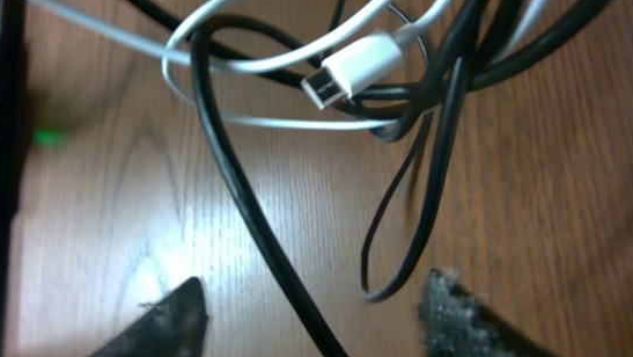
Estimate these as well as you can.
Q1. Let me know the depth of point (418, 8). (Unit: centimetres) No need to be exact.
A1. Depth: 29 centimetres.

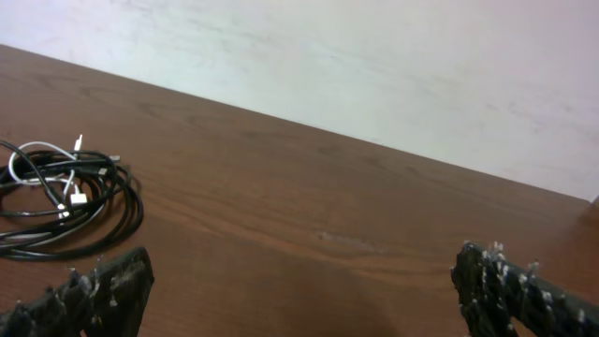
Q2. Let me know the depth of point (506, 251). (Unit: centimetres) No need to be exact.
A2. Depth: 41 centimetres.

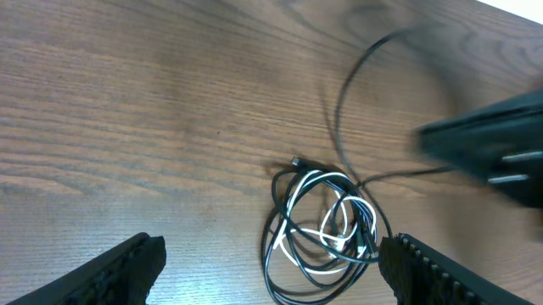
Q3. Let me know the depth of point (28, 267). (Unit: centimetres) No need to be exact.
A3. Depth: 25 centimetres.

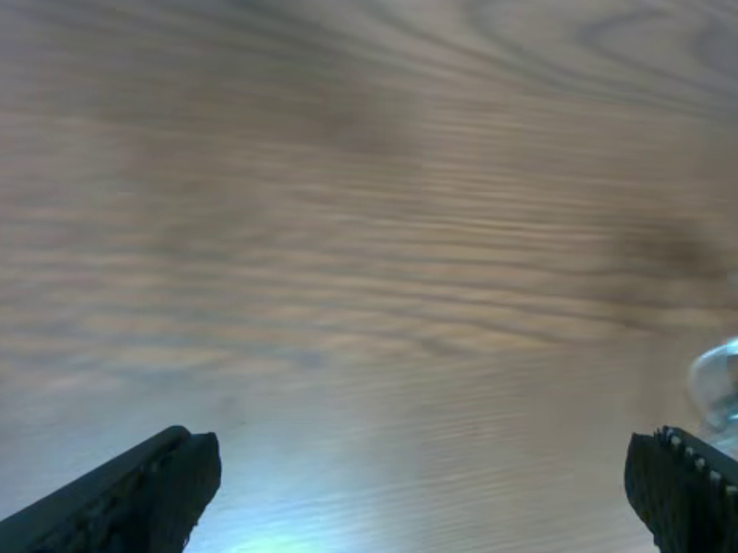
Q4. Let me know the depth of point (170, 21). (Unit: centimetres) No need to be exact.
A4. Depth: 31 centimetres.

